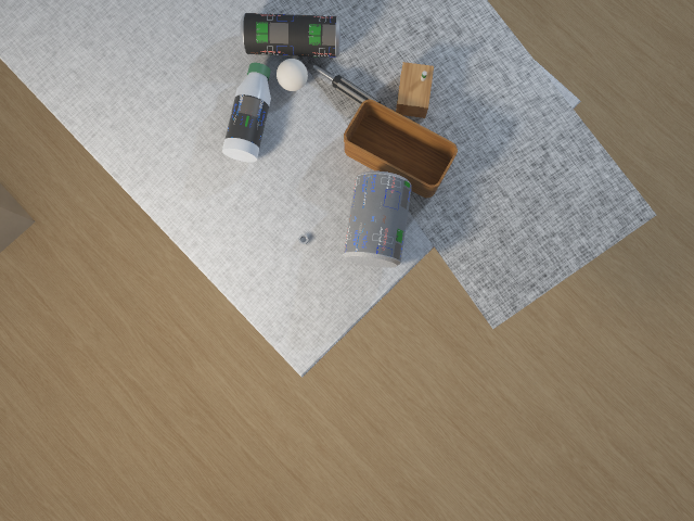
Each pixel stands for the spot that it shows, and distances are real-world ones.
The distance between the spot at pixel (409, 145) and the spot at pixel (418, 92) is 3 inches.
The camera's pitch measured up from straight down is 10 deg.
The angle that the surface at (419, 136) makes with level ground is 89 deg.
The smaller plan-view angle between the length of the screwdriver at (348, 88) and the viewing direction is 52 deg.
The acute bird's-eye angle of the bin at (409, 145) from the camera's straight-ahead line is 58 deg.
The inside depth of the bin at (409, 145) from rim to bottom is 2 inches.
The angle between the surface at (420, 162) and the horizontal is 0 deg.
